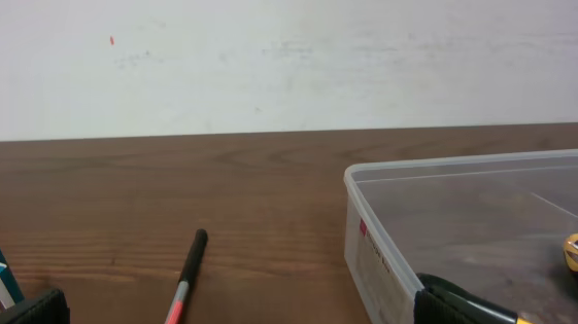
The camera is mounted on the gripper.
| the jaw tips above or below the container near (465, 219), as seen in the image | Below |
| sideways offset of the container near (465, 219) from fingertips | Right: 9 inches |
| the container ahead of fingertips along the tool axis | 9 inches |
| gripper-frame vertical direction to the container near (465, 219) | Down |
